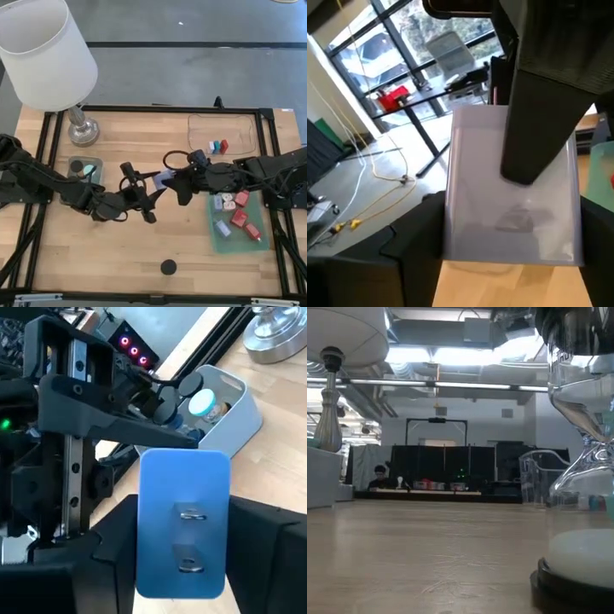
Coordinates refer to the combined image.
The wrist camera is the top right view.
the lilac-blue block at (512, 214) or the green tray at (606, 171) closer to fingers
The lilac-blue block
